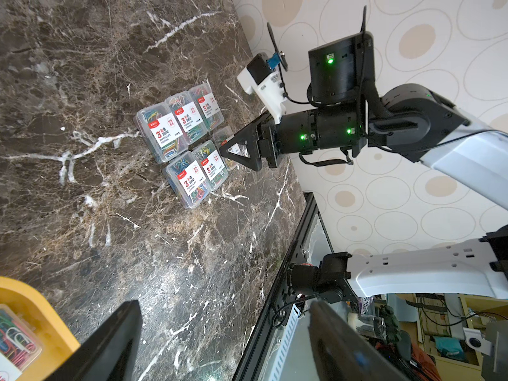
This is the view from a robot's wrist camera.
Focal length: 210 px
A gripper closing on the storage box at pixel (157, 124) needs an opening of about 5.4 cm.
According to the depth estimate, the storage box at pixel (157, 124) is 28.6 cm from the camera.
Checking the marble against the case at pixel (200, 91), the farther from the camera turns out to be the case.
